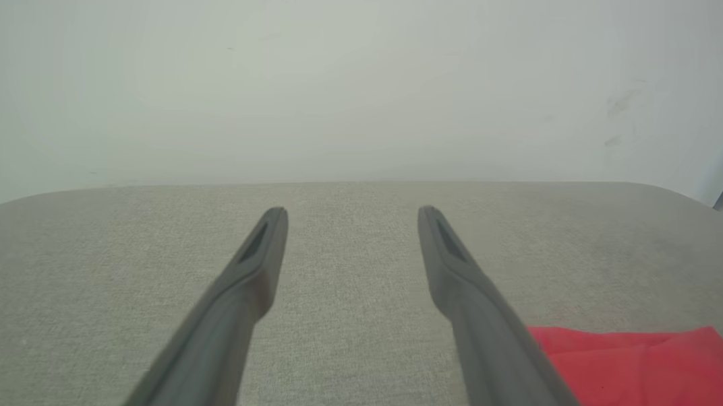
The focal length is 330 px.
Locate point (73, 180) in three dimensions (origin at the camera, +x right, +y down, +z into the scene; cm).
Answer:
(-53.4, -4.2, 60.4)

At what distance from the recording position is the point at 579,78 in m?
0.674

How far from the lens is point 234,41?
0.534 meters

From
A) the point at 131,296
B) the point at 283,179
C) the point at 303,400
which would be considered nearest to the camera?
the point at 303,400

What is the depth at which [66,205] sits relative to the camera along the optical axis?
1.275 feet

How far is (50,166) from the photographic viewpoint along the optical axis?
0.585 m

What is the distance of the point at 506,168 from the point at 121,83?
77.2 centimetres

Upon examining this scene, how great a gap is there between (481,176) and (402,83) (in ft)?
0.952

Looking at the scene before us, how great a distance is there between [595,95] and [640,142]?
0.215 meters

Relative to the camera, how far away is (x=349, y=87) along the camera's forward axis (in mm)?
603

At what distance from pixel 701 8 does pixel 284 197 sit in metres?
0.938

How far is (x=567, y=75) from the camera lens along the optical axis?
666 mm

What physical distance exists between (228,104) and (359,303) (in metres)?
0.466

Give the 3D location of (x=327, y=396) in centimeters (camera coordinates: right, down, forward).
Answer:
(-2.1, 12.2, 21.0)

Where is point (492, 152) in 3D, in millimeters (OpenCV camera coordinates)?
(289, -113, 725)

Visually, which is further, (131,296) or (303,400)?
(131,296)

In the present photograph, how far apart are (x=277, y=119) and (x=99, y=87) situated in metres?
0.292

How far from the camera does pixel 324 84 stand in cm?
59.3

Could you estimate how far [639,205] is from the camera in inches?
19.02

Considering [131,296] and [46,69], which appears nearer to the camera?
[131,296]

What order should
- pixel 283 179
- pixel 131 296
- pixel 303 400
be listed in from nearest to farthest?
pixel 303 400
pixel 131 296
pixel 283 179

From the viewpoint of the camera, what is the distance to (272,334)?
9.57 inches
